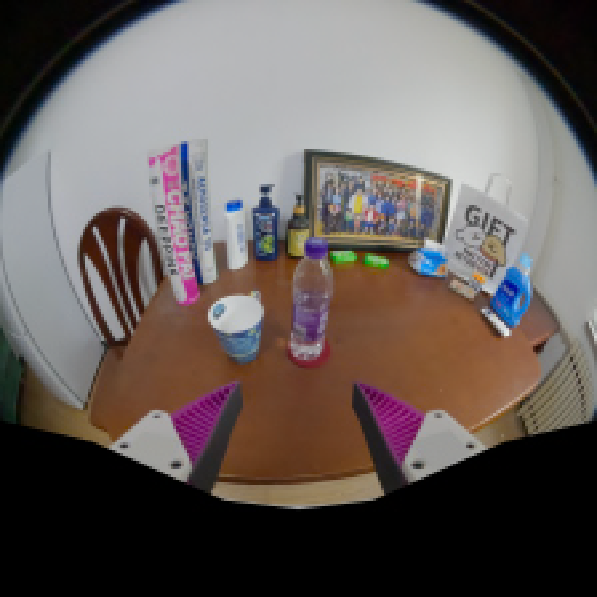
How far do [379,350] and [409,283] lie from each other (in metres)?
0.317

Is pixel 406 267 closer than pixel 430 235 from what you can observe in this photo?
Yes

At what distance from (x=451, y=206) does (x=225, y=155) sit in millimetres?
980

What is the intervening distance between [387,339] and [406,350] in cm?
5.0

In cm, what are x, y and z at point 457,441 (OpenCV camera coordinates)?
(6.4, 5.8, 6.3)

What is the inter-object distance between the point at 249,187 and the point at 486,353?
2.924 feet

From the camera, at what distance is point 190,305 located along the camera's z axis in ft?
1.776

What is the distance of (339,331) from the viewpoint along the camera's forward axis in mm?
503

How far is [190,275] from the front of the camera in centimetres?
51.3

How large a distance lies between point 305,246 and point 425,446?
10.72 inches

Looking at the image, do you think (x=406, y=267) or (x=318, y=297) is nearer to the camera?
(x=318, y=297)

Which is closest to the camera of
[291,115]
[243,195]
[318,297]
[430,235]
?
[318,297]

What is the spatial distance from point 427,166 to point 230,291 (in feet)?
2.929

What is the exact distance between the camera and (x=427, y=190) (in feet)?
2.422

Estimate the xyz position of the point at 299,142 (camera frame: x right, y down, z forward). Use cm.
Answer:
(0.0, -51.6, 65.3)

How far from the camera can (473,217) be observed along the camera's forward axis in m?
0.620

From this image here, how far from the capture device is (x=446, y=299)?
2.039 feet

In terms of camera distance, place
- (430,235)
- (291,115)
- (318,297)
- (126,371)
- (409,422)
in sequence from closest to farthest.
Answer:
(409,422) < (318,297) < (126,371) < (291,115) < (430,235)

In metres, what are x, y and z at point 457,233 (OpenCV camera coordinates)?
(0.585, -0.238, 0.697)

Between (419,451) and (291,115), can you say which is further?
(291,115)

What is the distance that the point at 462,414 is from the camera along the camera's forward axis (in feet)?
1.069

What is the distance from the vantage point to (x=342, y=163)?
674 mm

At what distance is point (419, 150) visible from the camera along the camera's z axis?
0.692 metres
